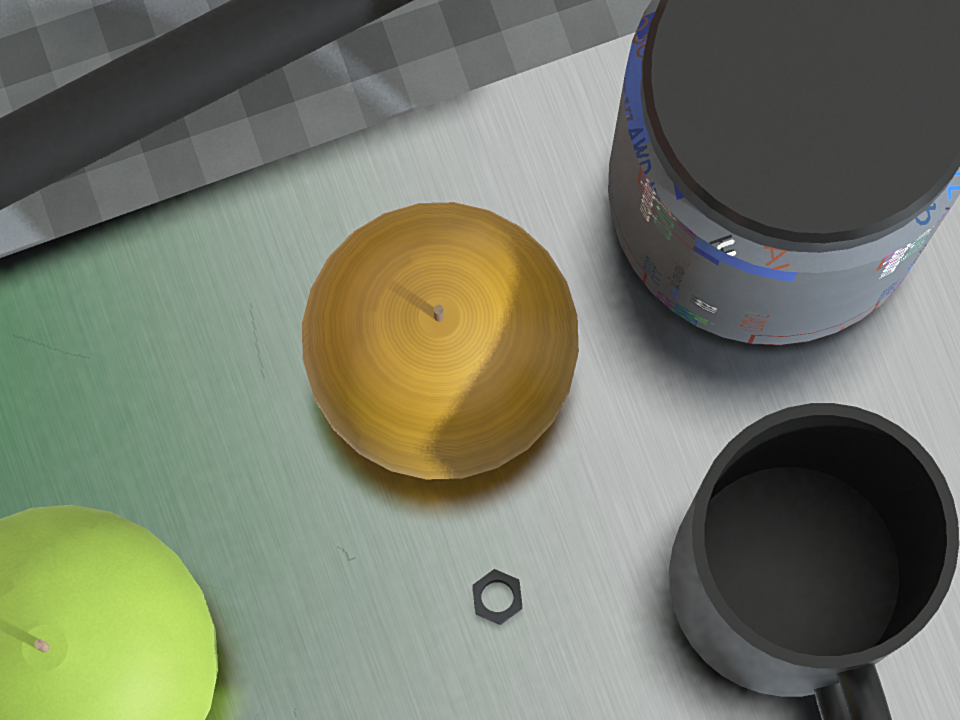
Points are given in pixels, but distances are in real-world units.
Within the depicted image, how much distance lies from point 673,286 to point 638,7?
94 mm

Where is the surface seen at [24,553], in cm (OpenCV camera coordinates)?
(-11.5, 4.9, 83.1)

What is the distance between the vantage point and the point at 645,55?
79.5 centimetres

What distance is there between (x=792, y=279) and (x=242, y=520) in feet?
0.58

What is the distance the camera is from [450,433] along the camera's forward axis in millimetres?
848

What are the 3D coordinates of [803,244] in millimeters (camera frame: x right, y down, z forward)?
(77, -28, 790)

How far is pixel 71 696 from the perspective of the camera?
82.0cm

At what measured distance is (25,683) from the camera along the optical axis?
82.0 cm

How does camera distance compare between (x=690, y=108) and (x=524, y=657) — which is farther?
(x=524, y=657)

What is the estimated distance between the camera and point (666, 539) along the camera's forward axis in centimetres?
90.0

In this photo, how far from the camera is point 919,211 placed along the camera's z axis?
0.79m

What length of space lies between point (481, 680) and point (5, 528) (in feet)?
0.45

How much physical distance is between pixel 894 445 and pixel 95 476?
225mm

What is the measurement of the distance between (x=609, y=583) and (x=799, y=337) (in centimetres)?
8.4

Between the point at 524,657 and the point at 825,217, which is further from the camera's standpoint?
the point at 524,657

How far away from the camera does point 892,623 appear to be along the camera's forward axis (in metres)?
0.88

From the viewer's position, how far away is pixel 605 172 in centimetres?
91.7

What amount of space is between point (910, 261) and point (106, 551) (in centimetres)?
21.9

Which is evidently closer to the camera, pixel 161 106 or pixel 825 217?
pixel 825 217

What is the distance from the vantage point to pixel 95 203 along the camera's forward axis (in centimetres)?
91.6

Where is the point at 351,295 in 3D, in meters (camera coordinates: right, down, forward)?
(-0.033, -0.017, 0.849)
